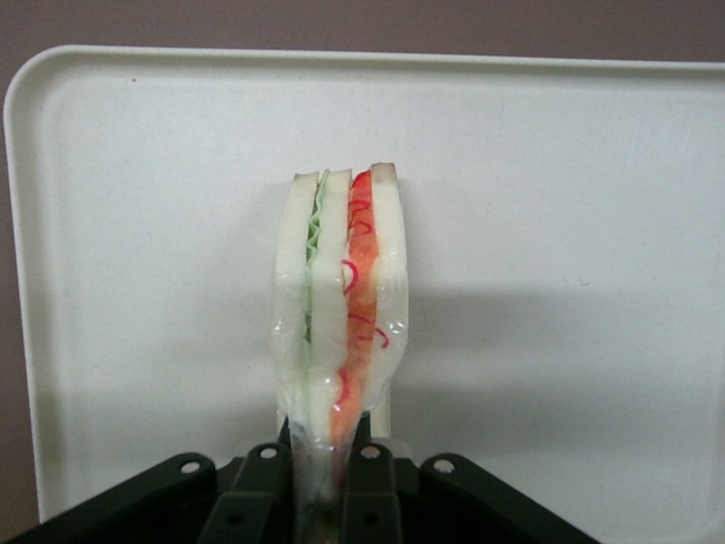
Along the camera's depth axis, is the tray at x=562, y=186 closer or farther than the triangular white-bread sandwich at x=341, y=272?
Farther.
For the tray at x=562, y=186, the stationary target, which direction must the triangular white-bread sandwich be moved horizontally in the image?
Right.
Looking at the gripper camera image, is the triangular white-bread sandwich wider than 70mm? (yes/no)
No.
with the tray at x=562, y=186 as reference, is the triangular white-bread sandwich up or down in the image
Down.
